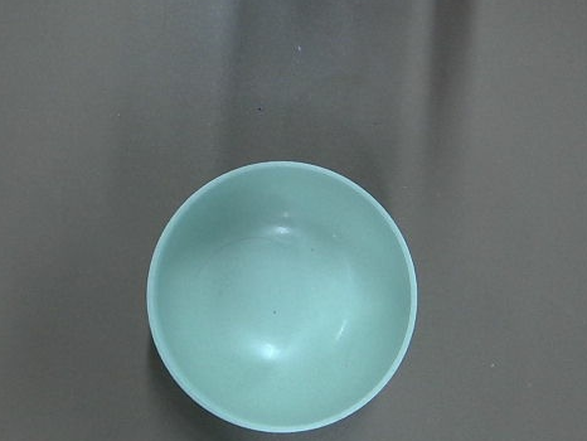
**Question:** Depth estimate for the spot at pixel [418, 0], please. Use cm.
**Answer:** It's about 36.6cm away.

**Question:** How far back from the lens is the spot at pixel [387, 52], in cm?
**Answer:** The spot at pixel [387, 52] sits about 36.2cm away.

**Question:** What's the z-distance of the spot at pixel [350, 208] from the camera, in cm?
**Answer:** Estimated at 31.0cm.

